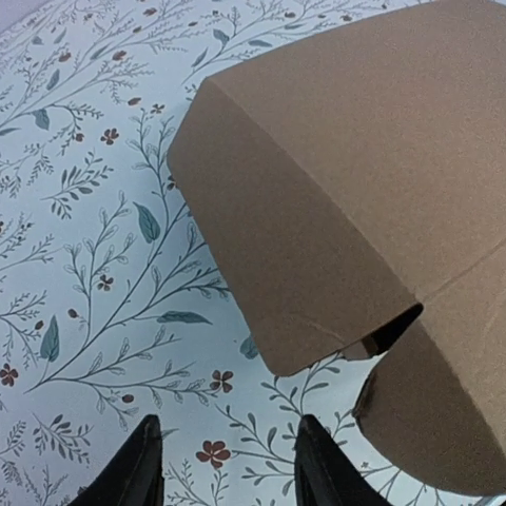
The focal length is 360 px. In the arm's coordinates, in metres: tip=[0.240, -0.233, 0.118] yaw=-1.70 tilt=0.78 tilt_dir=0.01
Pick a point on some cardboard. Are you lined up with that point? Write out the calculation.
Cardboard: at (371, 171)
Going straight down, the gripper lands at: (255, 399)
Offset right in the picture ≈ 0.050 m
Offset up in the picture ≈ 0.084 m
Picture right, in the arm's axes = (cos(yaw), sin(yaw)) = (cos(-1.70), sin(-1.70)) = (-0.129, -0.992)
Picture up, in the arm's axes = (-sin(yaw), cos(yaw)) = (0.992, -0.129)
Move = offset right * picture right + offset up * picture up = 0.050 * (-0.129, -0.992) + 0.084 * (0.992, -0.129) = (0.077, -0.060) m
Goal = tip + move = (0.240, -0.233) + (0.077, -0.060) = (0.317, -0.293) m
Distance to move = sqrt(0.077^2 + (-0.060)^2) = 0.098 m
Lined up (within 0.02 m)? 0.098 >= 0.02, so no
